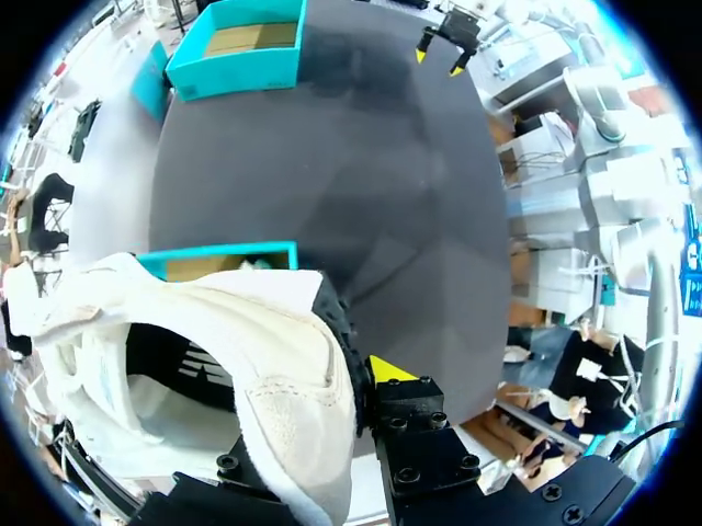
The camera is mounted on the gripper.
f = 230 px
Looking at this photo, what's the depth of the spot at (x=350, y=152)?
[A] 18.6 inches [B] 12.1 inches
[A]
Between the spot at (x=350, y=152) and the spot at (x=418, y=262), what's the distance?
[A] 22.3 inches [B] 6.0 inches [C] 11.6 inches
[C]
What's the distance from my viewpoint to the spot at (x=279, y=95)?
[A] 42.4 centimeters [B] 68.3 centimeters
[A]
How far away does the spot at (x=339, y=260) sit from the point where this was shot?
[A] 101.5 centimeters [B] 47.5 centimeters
[B]
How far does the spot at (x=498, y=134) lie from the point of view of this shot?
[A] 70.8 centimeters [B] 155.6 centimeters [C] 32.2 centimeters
[B]
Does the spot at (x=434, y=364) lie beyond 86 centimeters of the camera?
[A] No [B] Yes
[A]
